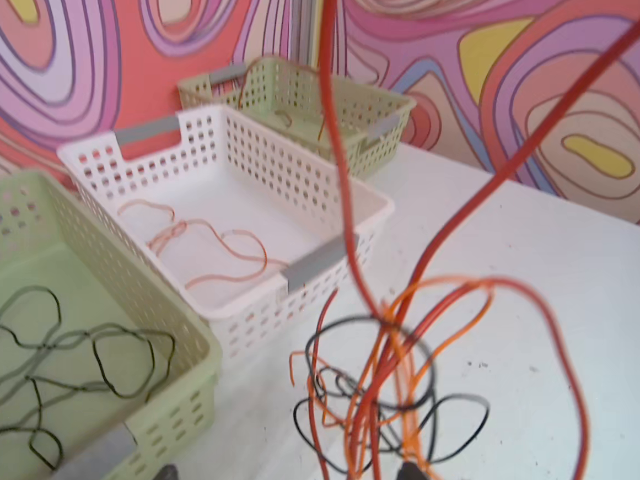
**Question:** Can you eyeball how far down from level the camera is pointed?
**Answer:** 37°

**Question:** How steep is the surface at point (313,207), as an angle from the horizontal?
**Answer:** 86°

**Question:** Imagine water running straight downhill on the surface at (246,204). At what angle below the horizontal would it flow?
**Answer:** 2°

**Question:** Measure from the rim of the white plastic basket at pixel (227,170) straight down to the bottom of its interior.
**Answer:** 8.2 centimetres

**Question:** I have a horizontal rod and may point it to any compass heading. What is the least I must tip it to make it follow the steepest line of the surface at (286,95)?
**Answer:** 86°

